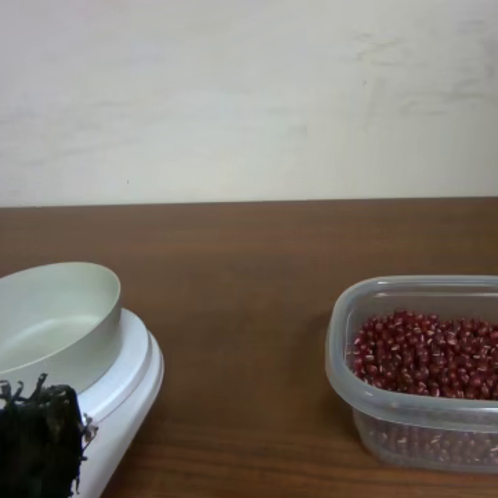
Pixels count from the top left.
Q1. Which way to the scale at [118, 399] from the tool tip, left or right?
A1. Left.

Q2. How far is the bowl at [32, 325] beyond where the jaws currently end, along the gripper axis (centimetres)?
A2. Around 20.9 cm.

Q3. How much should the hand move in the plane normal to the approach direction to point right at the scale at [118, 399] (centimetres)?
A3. Left 12.0 cm, then down 13.7 cm.

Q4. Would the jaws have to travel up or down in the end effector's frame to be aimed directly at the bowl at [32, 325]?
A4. Down.

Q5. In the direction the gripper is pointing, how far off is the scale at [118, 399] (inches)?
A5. Around 5.8 in.

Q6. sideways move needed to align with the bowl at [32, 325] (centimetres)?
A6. Left 20.6 cm.

